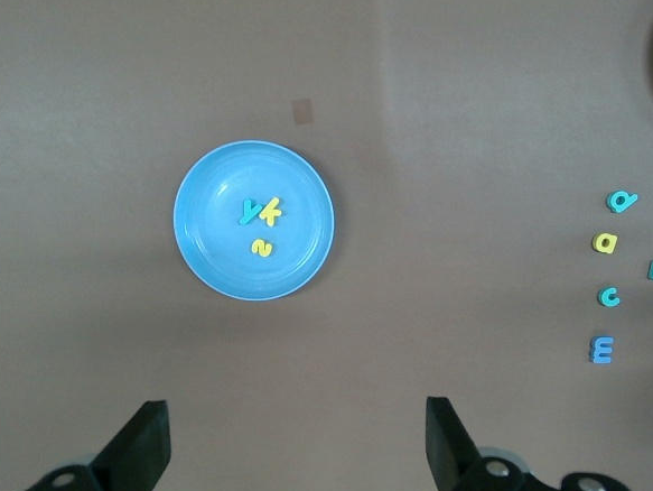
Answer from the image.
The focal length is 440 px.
<question>Can you tell how far the blue plate at pixel x=206, y=250 is from the camera? In cm, please. Round it.</question>
<answer>55 centimeters</answer>
<question>What distance separates the spot at pixel x=502, y=382 from the camera? In cm, please. Round it.</question>
<answer>59 centimeters</answer>
<question>The blue plate at pixel x=206, y=250 is how far from the spot at pixel x=374, y=428? In cm, please. Round it.</question>
<answer>33 centimeters</answer>
<question>What's the distance from my viewpoint to the spot at pixel x=220, y=286? In cm, please. Round it.</question>
<answer>55 centimeters</answer>
<question>Depth estimate for the spot at pixel x=603, y=295, please. In cm, please. Round it.</question>
<answer>56 centimeters</answer>
